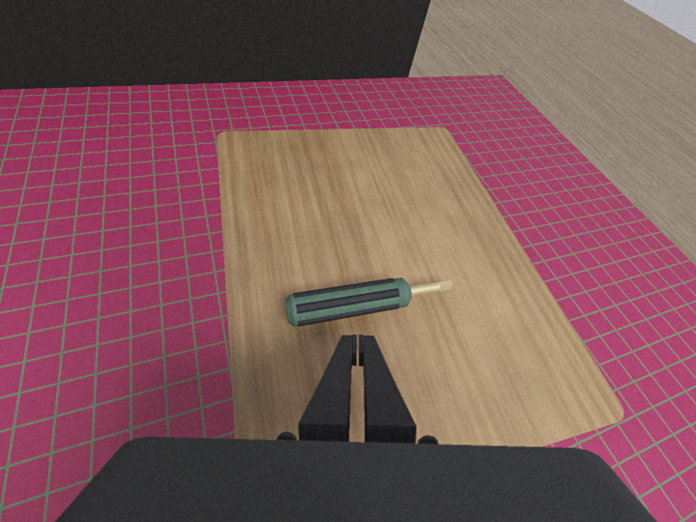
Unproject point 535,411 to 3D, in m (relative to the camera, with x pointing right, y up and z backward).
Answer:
(0.112, -0.090, -0.200)

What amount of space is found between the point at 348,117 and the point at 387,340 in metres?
0.236

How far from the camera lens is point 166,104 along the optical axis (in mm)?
307

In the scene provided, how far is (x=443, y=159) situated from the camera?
0.322 meters

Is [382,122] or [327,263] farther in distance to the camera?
[382,122]

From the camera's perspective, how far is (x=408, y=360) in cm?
20.5

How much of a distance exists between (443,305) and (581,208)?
193 millimetres

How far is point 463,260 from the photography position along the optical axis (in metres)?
0.256

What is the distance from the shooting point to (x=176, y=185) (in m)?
0.256

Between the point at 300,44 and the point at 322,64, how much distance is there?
0.052 meters

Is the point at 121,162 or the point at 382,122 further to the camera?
the point at 382,122

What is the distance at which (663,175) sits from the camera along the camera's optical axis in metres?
1.851

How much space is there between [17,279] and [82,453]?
0.114 meters

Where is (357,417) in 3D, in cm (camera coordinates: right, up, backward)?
(0.5, -8.6, -18.3)

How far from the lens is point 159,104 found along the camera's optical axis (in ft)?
1.002

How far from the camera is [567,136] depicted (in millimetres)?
1927

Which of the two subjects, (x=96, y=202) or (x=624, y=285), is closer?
(x=96, y=202)
